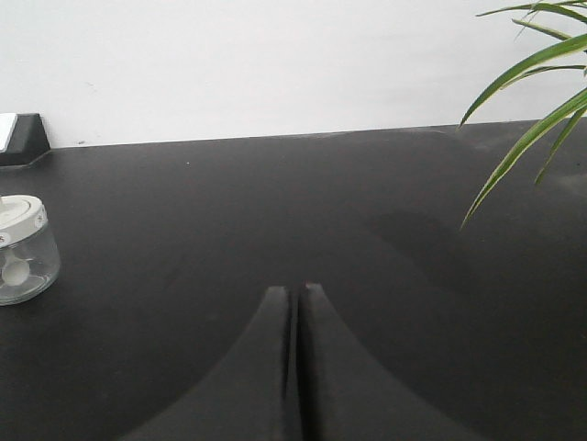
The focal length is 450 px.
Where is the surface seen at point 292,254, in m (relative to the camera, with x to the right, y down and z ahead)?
(-0.001, 0.053, 0.445)

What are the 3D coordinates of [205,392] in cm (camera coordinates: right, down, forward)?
(-1.4, 3.0, 7.2)

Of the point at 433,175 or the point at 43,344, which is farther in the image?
the point at 433,175

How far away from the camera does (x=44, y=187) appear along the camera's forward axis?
623 mm

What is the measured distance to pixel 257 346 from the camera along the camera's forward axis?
8.6 centimetres

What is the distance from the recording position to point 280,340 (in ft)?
0.29

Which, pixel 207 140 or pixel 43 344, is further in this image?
pixel 207 140

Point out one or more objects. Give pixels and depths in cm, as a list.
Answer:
- glassware (23, 249): 40.0 cm

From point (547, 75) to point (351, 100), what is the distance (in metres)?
0.36

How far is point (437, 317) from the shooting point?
357 mm

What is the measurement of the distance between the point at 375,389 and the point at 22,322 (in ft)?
1.26

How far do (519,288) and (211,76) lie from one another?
608 mm

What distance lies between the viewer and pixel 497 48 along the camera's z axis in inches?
32.03

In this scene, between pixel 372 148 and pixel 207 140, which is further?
pixel 207 140

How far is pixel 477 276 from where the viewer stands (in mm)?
408

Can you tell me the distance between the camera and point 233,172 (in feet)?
2.08

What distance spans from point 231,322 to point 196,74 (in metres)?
0.56

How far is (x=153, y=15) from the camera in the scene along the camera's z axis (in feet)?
2.49
